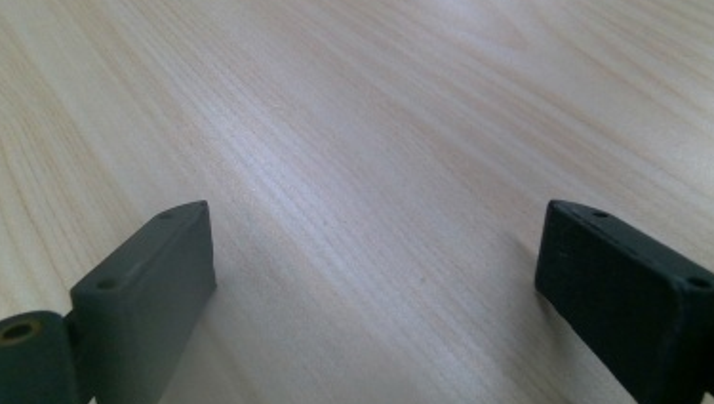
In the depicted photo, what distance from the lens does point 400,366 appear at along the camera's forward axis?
9.5 centimetres

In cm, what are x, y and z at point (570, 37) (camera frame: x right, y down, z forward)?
(7.5, -5.8, 14.9)

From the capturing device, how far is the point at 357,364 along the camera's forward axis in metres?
0.10

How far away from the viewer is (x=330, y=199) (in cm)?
11.5

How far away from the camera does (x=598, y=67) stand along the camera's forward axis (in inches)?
5.59

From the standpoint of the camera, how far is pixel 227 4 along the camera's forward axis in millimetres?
153

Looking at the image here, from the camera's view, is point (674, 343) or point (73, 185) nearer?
point (674, 343)

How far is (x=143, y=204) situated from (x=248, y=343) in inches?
1.96

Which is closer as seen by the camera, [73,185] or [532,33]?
[73,185]

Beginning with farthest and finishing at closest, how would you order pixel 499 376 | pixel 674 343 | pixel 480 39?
pixel 480 39, pixel 499 376, pixel 674 343

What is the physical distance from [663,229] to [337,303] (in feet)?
0.29

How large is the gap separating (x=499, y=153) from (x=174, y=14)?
0.412ft

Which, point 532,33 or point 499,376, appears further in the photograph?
point 532,33

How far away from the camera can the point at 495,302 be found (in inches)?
4.07

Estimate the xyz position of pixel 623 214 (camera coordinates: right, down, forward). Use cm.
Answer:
(7.3, 0.3, 11.6)

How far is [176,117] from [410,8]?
3.65 inches

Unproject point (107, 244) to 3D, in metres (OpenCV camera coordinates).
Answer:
(-0.066, 0.011, 0.106)

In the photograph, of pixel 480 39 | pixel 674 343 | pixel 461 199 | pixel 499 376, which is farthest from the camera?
pixel 480 39

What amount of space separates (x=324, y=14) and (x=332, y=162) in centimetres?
6.5

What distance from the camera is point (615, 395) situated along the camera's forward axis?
3.71 inches

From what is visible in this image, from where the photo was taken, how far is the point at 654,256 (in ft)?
0.22

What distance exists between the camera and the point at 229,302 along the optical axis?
0.10m

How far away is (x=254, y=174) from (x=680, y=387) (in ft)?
0.33
